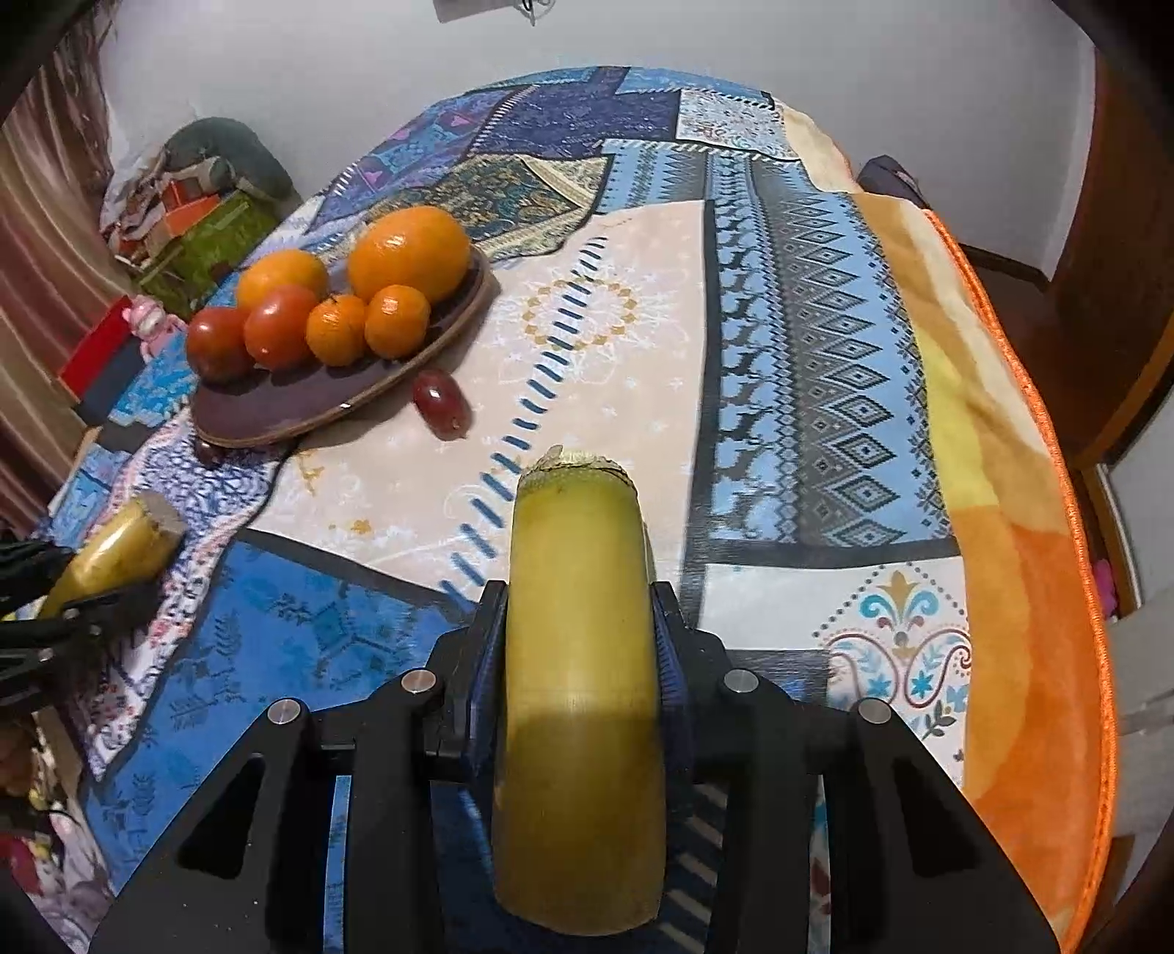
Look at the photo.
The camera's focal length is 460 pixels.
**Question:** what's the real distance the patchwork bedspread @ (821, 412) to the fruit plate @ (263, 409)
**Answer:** 10.2 inches

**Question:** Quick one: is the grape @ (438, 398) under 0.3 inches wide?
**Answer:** no

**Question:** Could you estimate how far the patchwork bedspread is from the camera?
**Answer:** 5.5 inches

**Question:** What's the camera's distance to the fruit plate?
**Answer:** 7.9 inches

